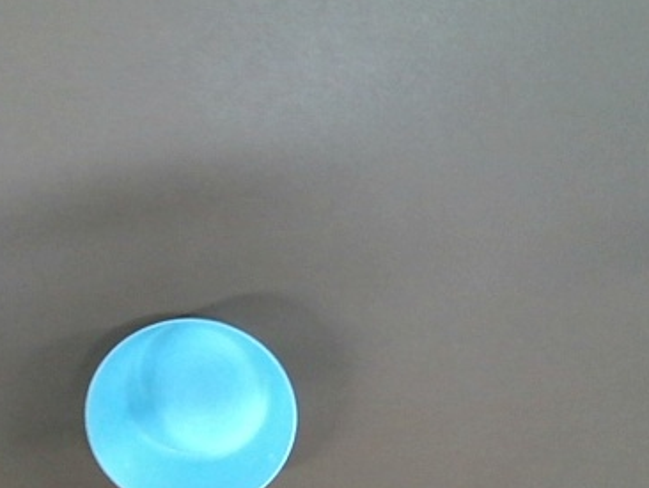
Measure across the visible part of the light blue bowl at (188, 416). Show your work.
Real span: about 12.1 cm
Edge pixels: (84, 416), (297, 416)
Span in pixels = 297 - 84 = 213 px
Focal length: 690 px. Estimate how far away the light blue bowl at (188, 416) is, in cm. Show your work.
Distance = focal length * real span / span in pixels = 690 * 12.1 / 213 = 39.2 cm
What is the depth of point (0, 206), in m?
0.398
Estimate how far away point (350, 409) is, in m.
0.435
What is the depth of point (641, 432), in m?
0.439
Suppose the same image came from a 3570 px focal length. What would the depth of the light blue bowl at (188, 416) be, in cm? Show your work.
Distance = focal length * real span / span in pixels = 3570 * 12.1 / 213 = 202.8 cm
